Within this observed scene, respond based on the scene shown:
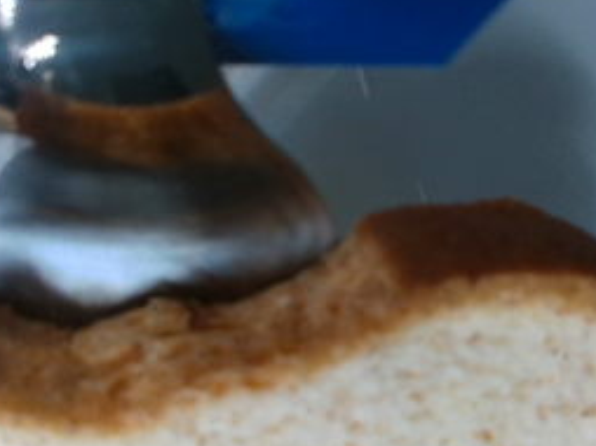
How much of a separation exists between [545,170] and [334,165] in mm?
43

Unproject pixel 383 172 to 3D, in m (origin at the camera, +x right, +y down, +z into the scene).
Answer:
(0.017, -0.010, 0.144)

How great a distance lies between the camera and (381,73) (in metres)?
0.135

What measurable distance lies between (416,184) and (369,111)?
0.061 ft

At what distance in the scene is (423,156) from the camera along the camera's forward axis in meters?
0.143

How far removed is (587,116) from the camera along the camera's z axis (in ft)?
0.467

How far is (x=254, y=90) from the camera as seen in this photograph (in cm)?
13.5

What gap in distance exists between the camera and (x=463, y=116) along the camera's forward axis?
140mm

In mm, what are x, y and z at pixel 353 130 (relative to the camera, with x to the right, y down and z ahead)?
(11, -18, 139)

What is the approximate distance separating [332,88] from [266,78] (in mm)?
13

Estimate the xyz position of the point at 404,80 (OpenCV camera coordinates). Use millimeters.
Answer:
(20, -27, 136)

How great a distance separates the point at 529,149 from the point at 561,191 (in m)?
0.012

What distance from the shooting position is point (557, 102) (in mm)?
140

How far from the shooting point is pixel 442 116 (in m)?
0.139

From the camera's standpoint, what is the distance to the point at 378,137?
140mm

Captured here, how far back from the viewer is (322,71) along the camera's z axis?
0.439 ft
